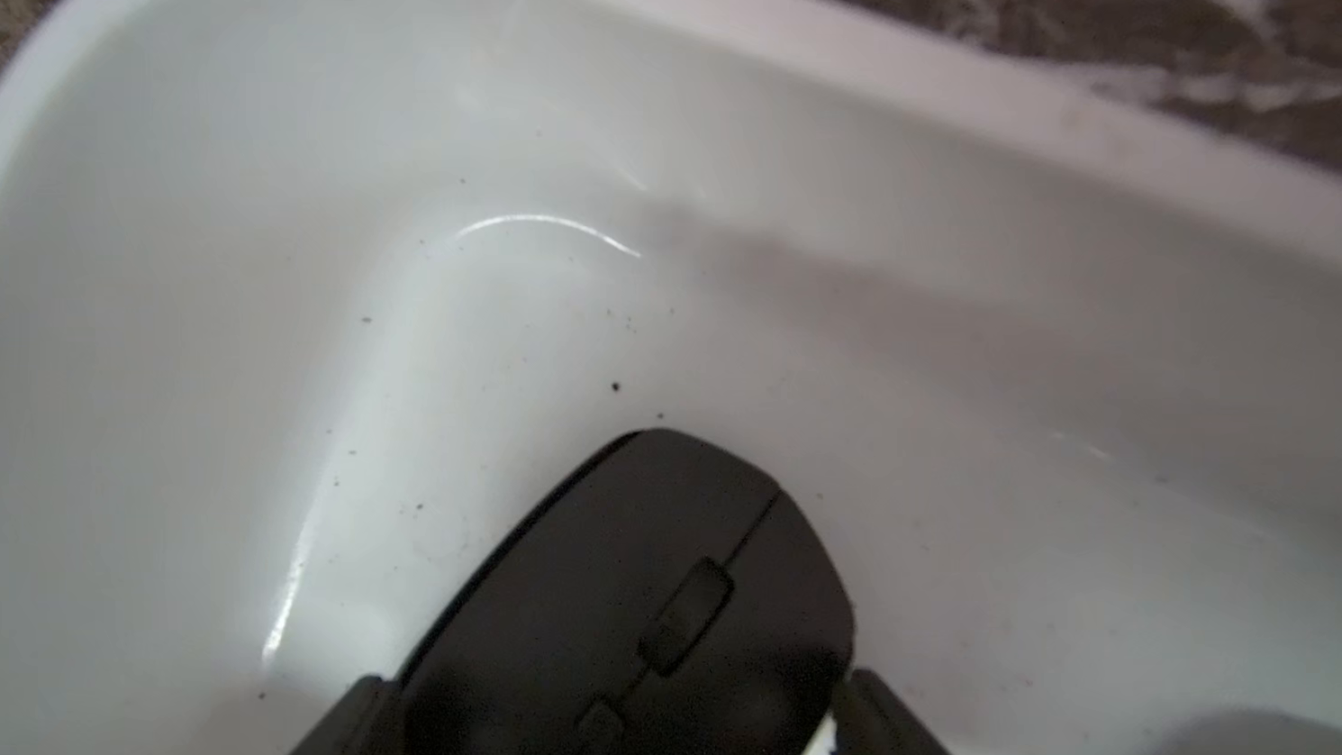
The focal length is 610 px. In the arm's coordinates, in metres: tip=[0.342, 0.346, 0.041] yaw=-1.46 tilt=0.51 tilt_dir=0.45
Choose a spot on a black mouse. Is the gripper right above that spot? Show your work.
Black mouse: pixel (639, 617)
Going straight down, the gripper lands at: (611, 710)
Offset right in the image ≈ 0.005 m
Offset up in the image ≈ 0.015 m
Image right, in the arm's axes = (cos(yaw), sin(yaw)) = (cos(-1.46), sin(-1.46)) = (0.111, -0.994)
Image up, in the arm's axes = (-sin(yaw), cos(yaw)) = (0.994, 0.111)
Move = offset right * image right + offset up * image up = 0.005 * (0.111, -0.994) + 0.015 * (0.994, 0.111) = (0.015, -0.003) m
Target = tip + move = (0.342, 0.346) + (0.015, -0.003) = (0.357, 0.343) m
Length of the move = sqrt(0.015^2 + (-0.003)^2) = 0.015 m
Lined up (within 0.02 m)? 0.015 < 0.02, so yes
